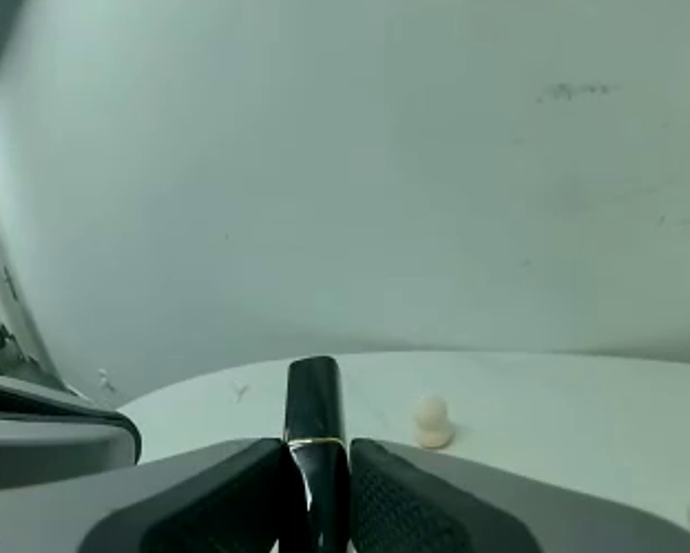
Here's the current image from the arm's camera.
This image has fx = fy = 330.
Taking 0.14 m as the threshold, is the tube at (310, 467) beyond it from the camera? No
Depth reading at pixel (580, 481), in m? Roughly 0.228 m
From this vantage point, how far off is pixel (235, 233), in m? Roughly 0.593 m
Give me the depth of pixel (186, 445). (Unit: m) Roughly 0.372 m
How far off is pixel (580, 228) from whoever took this picture, in m? Roughly 0.342 m
What's the additional depth of pixel (235, 169) compared with pixel (467, 419), in m? Roughly 0.208 m
how far away is pixel (558, 109) from the camera in this shot
(Unit: m) Roughly 0.312 m
